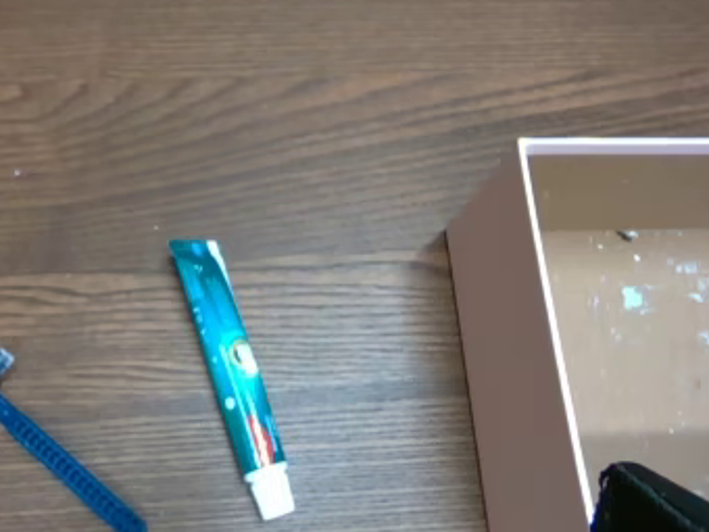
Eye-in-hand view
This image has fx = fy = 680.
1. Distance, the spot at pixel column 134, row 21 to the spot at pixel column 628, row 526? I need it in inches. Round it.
16 inches.
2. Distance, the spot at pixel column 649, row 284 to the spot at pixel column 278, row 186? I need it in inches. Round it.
9 inches.
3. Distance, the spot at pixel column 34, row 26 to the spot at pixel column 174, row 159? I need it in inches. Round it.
5 inches.
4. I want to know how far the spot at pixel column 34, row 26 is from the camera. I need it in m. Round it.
0.39 meters.
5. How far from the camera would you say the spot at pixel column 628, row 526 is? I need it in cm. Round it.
9 centimeters.
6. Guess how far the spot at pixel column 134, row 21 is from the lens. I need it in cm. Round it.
41 centimeters.
